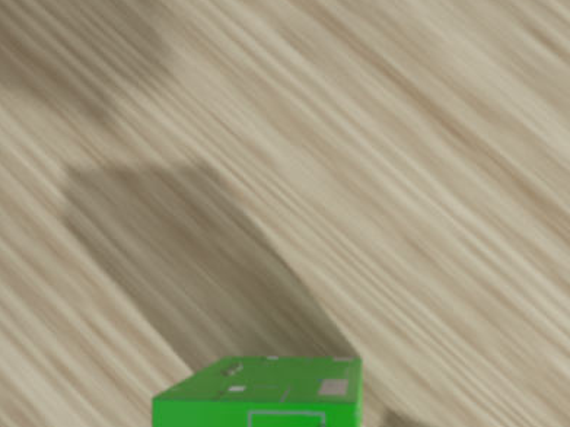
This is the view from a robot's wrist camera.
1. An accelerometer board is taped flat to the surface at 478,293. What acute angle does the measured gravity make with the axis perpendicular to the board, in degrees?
0 degrees
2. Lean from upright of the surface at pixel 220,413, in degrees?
90 degrees
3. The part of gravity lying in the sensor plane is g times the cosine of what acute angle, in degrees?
79 degrees
